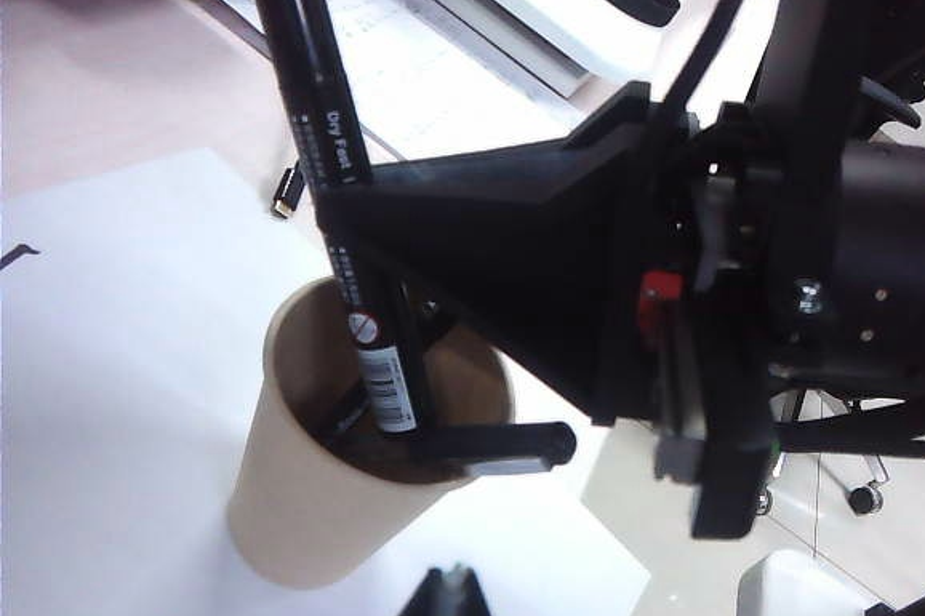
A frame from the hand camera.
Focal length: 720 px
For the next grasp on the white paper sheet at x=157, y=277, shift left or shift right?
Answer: left
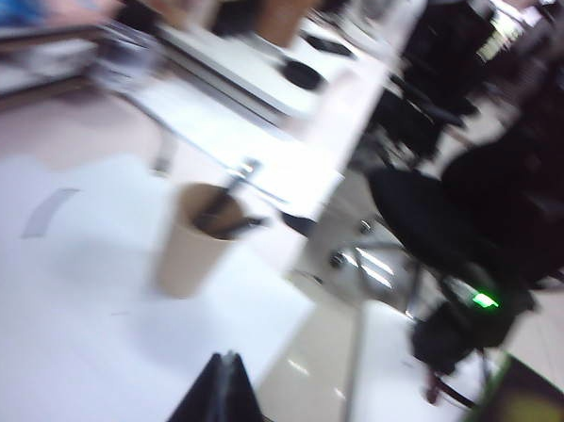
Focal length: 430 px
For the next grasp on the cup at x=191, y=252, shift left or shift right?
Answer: left
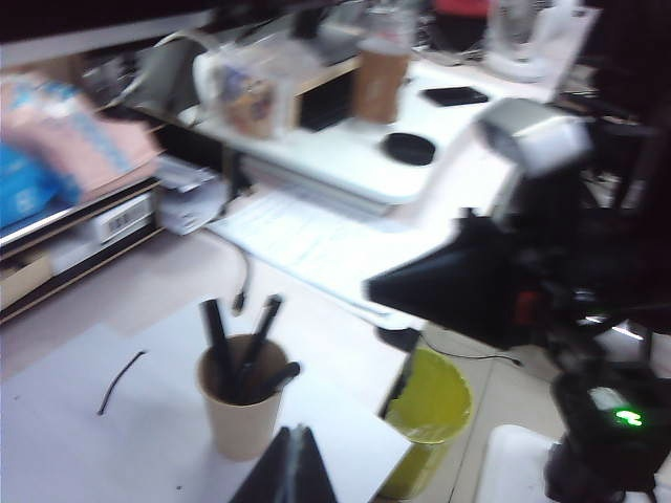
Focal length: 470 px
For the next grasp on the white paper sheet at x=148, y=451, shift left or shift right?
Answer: left
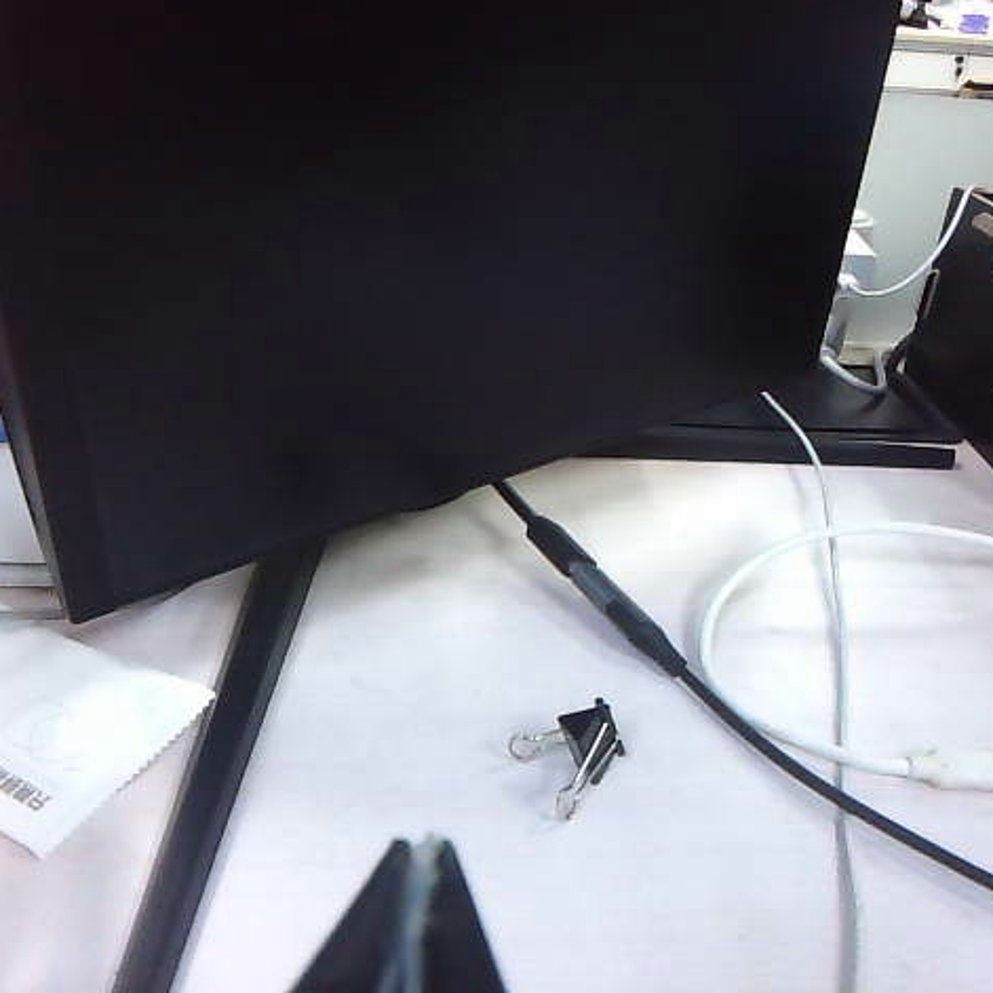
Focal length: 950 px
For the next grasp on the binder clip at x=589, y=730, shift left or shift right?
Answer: right
